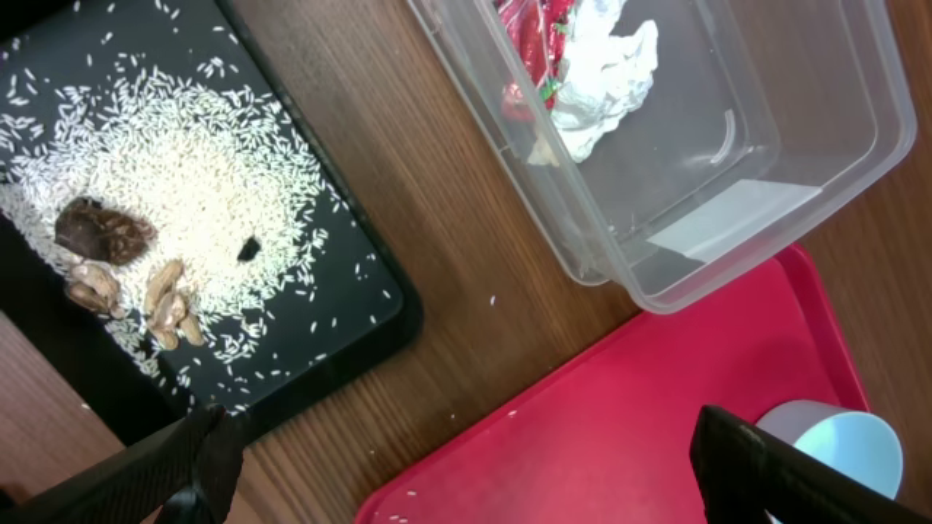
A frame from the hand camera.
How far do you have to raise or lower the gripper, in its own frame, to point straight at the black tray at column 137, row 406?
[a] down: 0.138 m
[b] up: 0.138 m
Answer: a
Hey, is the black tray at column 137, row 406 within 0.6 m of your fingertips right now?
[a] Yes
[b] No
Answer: a
